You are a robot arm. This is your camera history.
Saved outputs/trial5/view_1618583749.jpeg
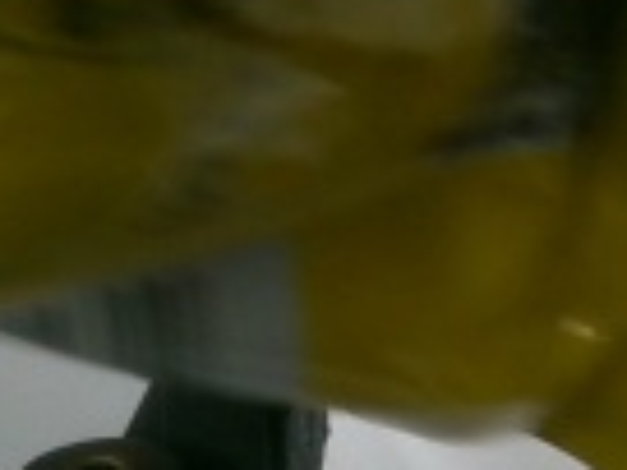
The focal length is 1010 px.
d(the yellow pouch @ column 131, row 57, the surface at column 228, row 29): 0.2 inches
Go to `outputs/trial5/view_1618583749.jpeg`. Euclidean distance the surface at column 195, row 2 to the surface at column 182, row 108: 0.2 inches
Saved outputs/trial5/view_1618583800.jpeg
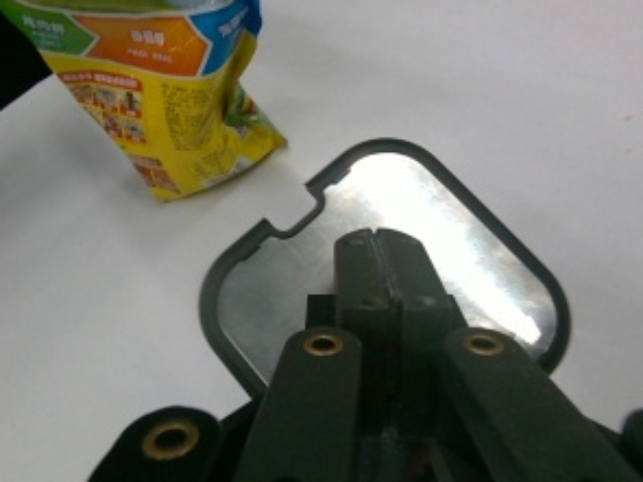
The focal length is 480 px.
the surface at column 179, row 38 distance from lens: 8.7 inches
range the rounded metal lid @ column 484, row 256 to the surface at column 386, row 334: 6.2 inches
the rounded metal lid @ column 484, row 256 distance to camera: 8.9 inches
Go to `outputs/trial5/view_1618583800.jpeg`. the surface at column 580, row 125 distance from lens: 9.8 inches
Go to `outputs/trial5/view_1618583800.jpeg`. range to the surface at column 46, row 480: 9.4 inches
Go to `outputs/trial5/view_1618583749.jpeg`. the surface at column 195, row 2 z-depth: 1.9 inches
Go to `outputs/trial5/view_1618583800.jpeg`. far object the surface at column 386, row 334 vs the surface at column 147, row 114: the surface at column 147, row 114
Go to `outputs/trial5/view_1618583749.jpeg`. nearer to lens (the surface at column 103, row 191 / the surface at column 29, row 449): the surface at column 103, row 191
